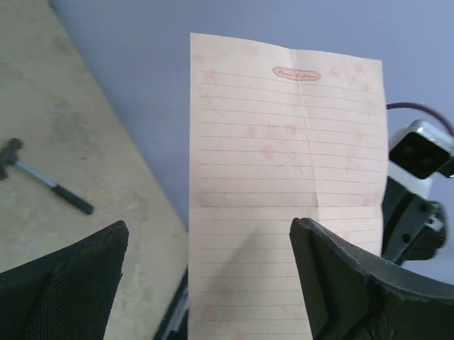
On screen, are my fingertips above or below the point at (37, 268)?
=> above
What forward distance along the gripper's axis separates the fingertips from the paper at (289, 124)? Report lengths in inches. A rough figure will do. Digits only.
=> 3
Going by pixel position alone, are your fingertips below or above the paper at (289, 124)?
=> below
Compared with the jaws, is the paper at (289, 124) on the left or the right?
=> right
